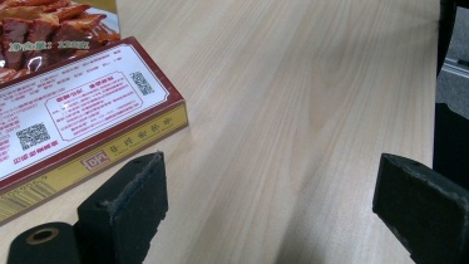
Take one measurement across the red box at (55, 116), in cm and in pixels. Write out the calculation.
True size ≈ 5.9 cm
Opposite edges: (34, 76), (88, 178)
Apparent size = √((88 − 34)² + (178 − 76)²) = 115 px
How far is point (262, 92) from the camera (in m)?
0.173
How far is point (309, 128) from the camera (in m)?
0.162
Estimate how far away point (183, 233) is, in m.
0.127
